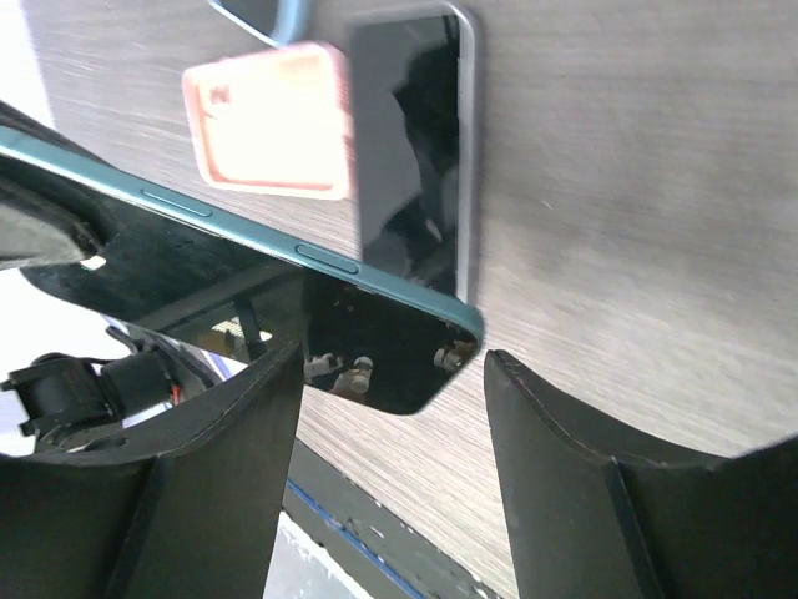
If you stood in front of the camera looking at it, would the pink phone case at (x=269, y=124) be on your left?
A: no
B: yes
A
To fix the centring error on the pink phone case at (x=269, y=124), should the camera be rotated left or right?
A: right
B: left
B
